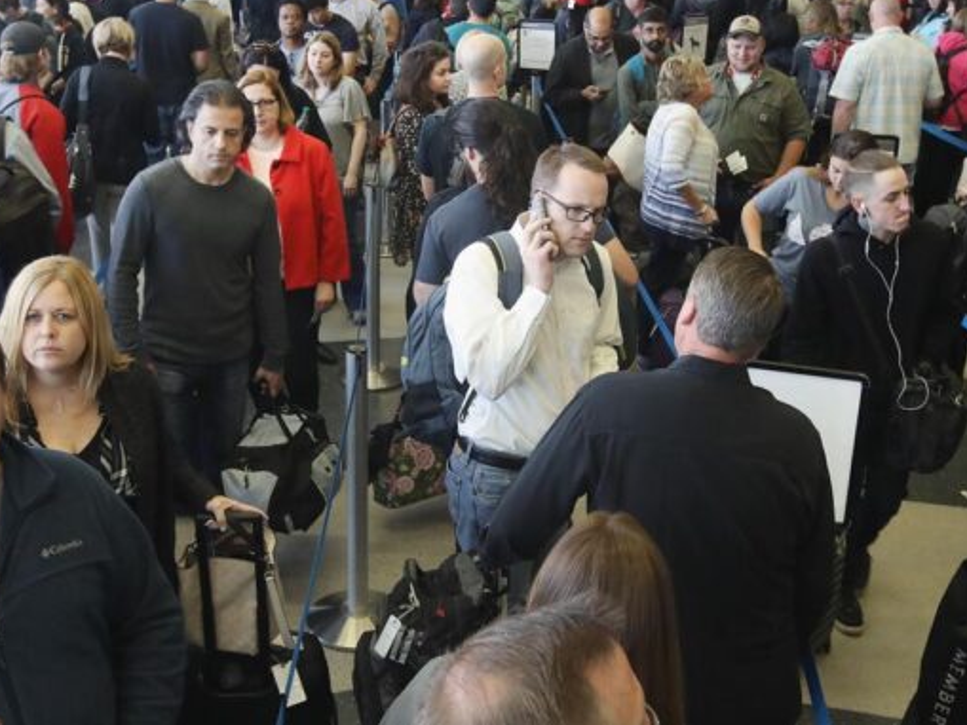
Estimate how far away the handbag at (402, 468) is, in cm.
448.4
